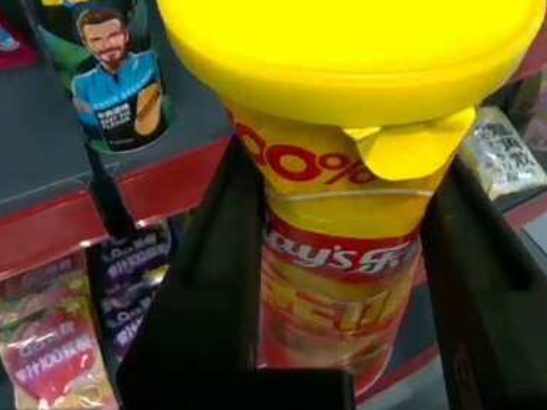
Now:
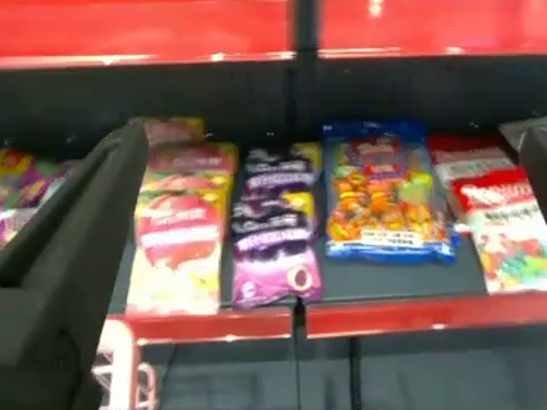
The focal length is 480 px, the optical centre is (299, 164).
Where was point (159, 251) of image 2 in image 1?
[38, 382]
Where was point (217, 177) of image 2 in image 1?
[74, 281]
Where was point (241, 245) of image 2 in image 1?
[120, 339]
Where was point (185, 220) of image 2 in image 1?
[53, 341]
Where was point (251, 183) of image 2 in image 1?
[111, 273]
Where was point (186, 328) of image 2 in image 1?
out of view
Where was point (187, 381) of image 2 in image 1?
out of view
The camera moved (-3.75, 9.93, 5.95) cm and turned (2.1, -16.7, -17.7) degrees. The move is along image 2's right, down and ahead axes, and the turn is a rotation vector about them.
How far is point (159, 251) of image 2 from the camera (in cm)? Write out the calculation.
Same point in image 1: (38, 382)
Lens distortion: small
Without the rotation = (38, 382) rotated by (-2.1, 16.7, 17.7) degrees = (146, 315)
Disparity in y = 315 - 251 = 64 px
Pixels from centre = 315 - 164 = 151 px
Depth = (focal length · move down - pixels from centre · move ahead) / disparity = (480 · 9.93 - 151 · 5.95) / 64 = (4766.4 - 898.45) / 64 = 3867.95 / 64 = 60.4 cm
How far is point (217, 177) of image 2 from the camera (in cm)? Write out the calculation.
Same point in image 1: (74, 281)
Lens distortion: small
Without the rotation = (74, 281) rotated by (-2.1, 16.7, 17.7) degrees = (201, 240)
Disparity in y = 240 - 177 = 63 px
Pixels from centre = 240 - 164 = 76 px
Depth = (focal length · move down - pixels from centre · move ahead) / disparity = (480 · 9.93 - 76 · 5.95) / 63 = (4766.4 - 452.2) / 63 = 4314.2 / 63 = 68.5 cm
